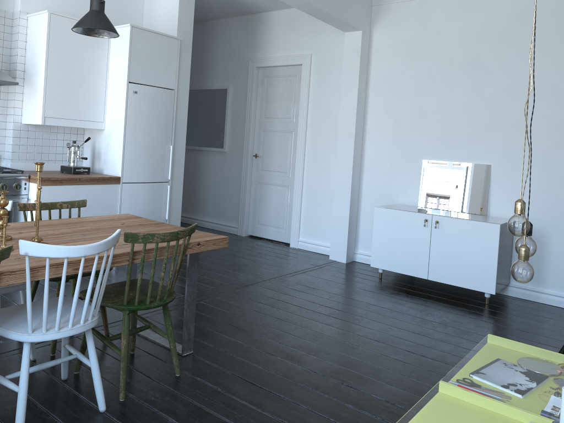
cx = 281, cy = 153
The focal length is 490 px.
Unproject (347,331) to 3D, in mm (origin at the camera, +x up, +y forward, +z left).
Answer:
(-1263, 3450, -464)

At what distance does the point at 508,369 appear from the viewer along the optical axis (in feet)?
25.3

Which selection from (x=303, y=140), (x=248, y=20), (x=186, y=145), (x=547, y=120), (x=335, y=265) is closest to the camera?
(x=547, y=120)

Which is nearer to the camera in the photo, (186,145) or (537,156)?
(537,156)

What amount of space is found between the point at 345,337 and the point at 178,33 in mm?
3591

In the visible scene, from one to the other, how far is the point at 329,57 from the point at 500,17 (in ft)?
6.50

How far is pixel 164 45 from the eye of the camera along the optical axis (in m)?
5.07

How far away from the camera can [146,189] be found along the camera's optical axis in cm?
496

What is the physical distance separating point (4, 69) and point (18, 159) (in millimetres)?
868

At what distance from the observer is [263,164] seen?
665cm

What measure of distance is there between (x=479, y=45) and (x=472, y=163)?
3.89 ft

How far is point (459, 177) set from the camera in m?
4.96

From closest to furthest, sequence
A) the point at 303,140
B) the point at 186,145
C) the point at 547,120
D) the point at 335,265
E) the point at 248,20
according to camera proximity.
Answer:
the point at 547,120 → the point at 335,265 → the point at 303,140 → the point at 248,20 → the point at 186,145

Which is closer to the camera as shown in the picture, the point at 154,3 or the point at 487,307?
the point at 487,307

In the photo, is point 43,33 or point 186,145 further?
point 186,145

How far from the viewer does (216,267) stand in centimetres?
497

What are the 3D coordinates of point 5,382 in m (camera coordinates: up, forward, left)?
(-0.97, 2.05, 1.17)

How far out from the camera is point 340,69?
5.89m

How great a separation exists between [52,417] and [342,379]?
1470mm

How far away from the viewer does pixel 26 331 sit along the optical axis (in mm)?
2014

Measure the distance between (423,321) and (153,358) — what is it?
207cm

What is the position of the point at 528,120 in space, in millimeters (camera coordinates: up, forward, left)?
(311, 4599, -2337)

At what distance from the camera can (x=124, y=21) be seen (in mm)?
5465
